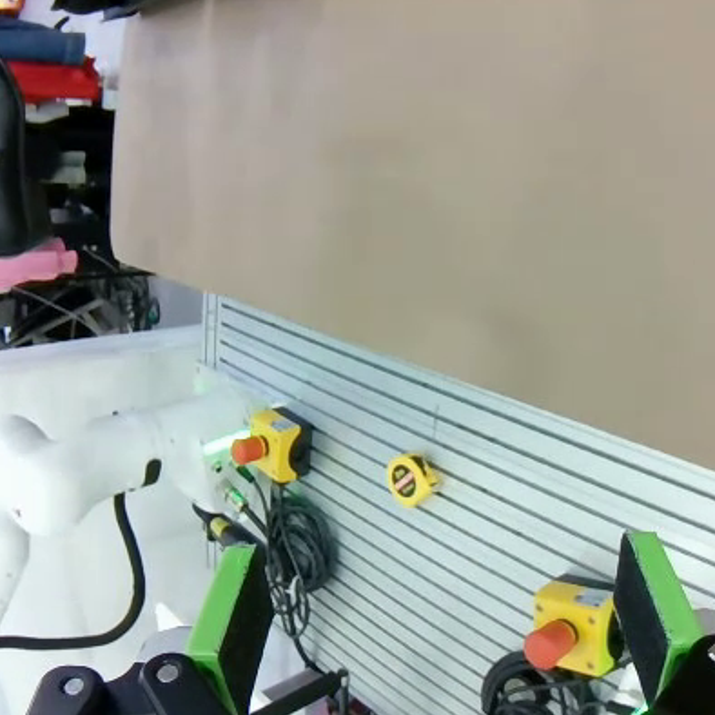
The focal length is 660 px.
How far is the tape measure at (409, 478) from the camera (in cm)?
78.9
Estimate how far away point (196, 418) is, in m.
0.93
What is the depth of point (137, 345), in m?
2.01
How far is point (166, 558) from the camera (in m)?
2.01
